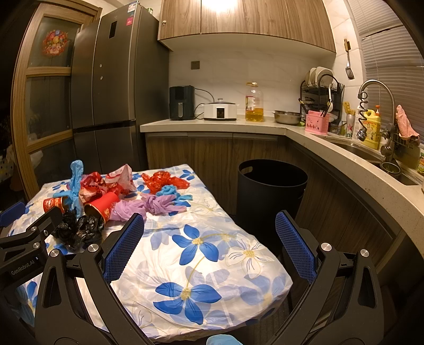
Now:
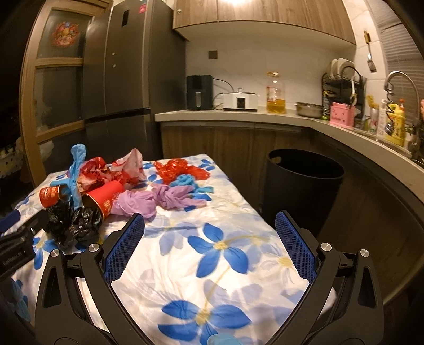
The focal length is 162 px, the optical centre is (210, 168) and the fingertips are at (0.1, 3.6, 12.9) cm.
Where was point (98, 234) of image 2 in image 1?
[101, 237]
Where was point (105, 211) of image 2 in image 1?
[105, 217]
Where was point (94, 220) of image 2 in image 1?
[99, 225]
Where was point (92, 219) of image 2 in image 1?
[98, 224]
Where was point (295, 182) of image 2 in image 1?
[261, 190]
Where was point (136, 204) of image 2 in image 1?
[131, 211]
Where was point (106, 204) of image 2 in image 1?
[106, 212]
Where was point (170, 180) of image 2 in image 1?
[156, 191]
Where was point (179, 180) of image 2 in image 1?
[163, 190]
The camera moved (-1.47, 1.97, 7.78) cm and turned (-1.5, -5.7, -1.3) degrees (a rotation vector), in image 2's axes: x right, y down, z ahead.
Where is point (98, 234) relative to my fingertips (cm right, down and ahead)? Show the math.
Match in image 1: (101, 237)
Lens distortion: too large to triangulate
Depth by eye ~ 20.8 cm
Right of the camera ~ -18.9 cm
Down from the camera ~ 11.2 cm
From the fingertips = (right, down, depth) - fingertips = (-18.9, 11.2, 20.8) - (0.1, 3.6, 12.9) = (-19.0, 7.6, 7.9) cm
Between the fingers? no
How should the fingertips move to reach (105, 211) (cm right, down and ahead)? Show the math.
Match in image 1: (105, 217)
Lens distortion: too large to triangulate
Depth by eye ~ 24.0 cm
Right of the camera ~ -19.0 cm
Down from the camera ~ 7.6 cm
From the fingertips = (right, down, depth) - fingertips = (-19.0, 7.6, 24.0) - (0.1, 3.6, 12.9) = (-19.1, 4.0, 11.1) cm
Between the fingers? no
